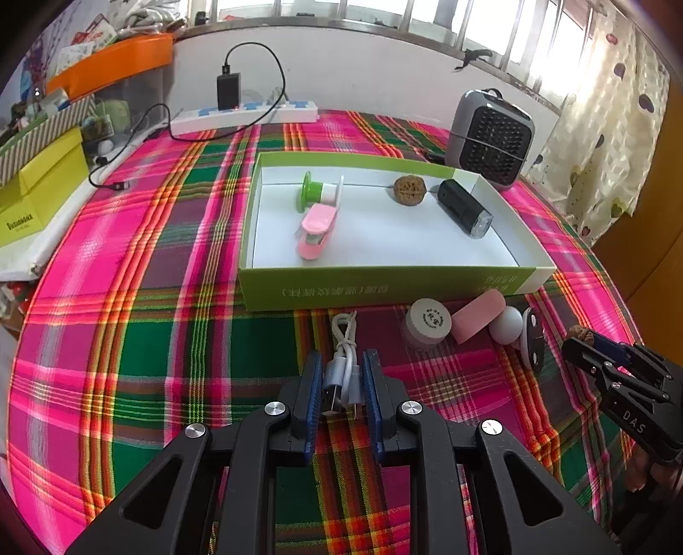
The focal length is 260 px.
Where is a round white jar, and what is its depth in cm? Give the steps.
Position in the image: (428, 322)
Edges: (409, 306), (442, 340)
Size in pixels = sqrt((442 - 409)^2 + (340 - 306)^2) = 47 px
True size ≈ 2.6 cm
Distance from the camera = focal length * true size / size in pixels = 260 * 2.6 / 47 = 14.4 cm
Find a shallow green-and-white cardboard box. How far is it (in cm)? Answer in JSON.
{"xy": [384, 284], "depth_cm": 14.1}
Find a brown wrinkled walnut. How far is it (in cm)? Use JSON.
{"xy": [404, 191], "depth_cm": 22.2}
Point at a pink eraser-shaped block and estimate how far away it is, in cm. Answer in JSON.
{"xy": [478, 316], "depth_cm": 14.2}
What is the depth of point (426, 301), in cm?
14.7
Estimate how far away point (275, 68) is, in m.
0.394
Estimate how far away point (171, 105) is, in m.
0.398
